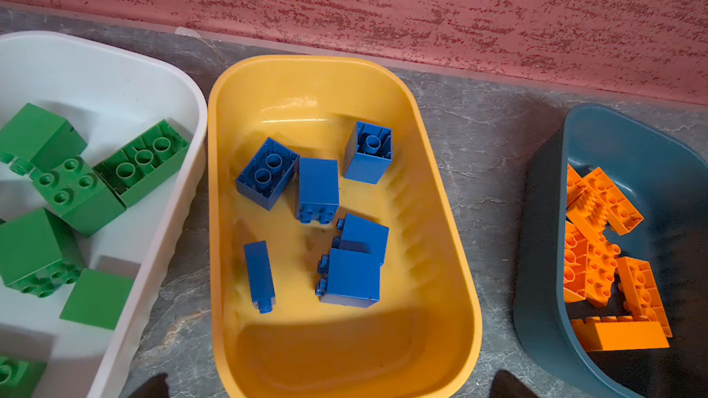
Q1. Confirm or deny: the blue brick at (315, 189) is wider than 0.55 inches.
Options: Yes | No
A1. Yes

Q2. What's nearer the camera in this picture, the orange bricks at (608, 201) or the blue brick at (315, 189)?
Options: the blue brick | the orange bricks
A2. the blue brick

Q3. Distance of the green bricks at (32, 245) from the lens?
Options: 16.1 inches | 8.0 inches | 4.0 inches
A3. 8.0 inches

